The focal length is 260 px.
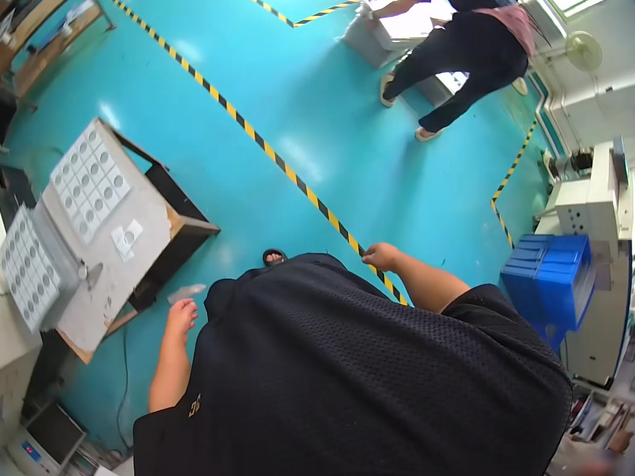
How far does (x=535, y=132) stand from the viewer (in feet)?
6.016

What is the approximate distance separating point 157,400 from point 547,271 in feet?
6.704

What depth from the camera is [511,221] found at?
164.5 cm

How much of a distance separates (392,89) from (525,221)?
1.558 metres

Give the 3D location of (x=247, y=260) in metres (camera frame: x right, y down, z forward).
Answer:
(-0.352, 0.115, 1.286)

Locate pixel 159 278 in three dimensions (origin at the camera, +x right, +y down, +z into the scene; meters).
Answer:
(-0.745, 0.191, 1.068)

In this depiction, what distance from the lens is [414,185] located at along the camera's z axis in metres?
1.459

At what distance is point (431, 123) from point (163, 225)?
4.779 ft

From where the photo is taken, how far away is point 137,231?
55.3cm

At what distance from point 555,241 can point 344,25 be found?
2152mm

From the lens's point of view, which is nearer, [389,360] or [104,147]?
[389,360]

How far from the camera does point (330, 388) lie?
0.186 metres

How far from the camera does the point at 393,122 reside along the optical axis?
1.443 meters

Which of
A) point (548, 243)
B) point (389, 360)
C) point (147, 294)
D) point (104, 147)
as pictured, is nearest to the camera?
point (389, 360)

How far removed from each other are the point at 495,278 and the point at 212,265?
6.216 feet

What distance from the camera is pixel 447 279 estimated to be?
15.64 inches

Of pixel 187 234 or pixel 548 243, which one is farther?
pixel 548 243

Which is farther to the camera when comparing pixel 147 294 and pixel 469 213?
pixel 469 213

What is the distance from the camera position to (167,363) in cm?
38.5

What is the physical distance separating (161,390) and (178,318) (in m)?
0.194

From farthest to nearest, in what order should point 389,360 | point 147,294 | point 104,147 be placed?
point 147,294
point 104,147
point 389,360

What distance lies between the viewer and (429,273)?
436mm

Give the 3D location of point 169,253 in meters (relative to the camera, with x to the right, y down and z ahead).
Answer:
(-0.649, 0.068, 1.026)
